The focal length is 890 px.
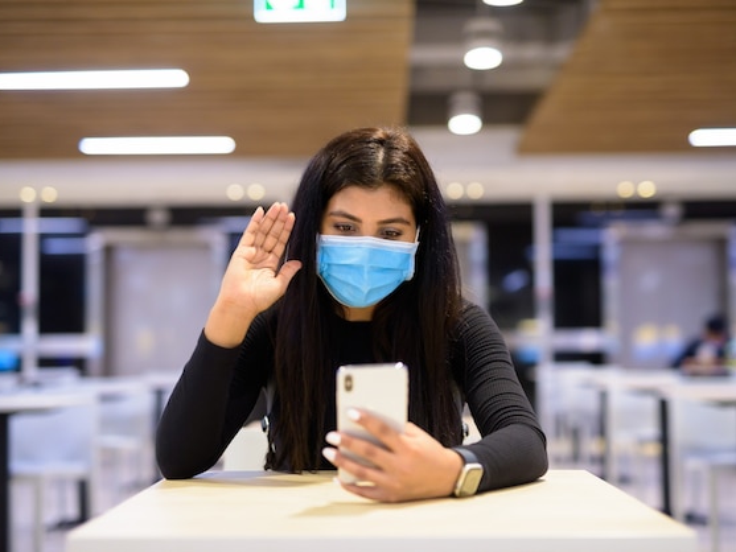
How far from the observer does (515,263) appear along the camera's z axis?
10949 millimetres

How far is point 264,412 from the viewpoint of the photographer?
2.18 meters

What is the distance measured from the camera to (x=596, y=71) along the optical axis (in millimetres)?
5604

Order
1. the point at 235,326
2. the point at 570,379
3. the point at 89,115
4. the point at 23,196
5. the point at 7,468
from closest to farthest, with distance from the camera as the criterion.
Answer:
the point at 235,326
the point at 7,468
the point at 89,115
the point at 570,379
the point at 23,196

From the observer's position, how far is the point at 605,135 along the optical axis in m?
7.56

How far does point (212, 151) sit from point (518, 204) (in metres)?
4.28

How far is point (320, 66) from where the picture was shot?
535cm

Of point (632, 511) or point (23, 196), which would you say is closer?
point (632, 511)

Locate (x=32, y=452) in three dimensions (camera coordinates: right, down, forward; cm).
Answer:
(-184, 97, 488)

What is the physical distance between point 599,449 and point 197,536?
8.76 m

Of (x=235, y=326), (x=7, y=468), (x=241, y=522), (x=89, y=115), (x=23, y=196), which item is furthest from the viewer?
(x=23, y=196)

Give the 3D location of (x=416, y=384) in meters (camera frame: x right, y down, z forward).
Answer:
(0.10, 0.22, 1.81)

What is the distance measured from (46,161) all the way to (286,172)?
2526 millimetres

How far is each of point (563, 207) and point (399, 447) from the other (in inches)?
388

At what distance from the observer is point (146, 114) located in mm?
6417

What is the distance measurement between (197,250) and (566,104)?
6.17m

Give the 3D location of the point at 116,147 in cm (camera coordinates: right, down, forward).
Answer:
(-215, -110, 761)

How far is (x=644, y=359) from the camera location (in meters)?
11.2

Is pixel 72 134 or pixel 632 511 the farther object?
pixel 72 134

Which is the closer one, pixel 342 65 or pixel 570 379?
pixel 342 65

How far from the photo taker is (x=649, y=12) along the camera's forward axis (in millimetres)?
4416

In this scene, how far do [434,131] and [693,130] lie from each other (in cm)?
294

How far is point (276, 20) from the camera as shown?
425 centimetres
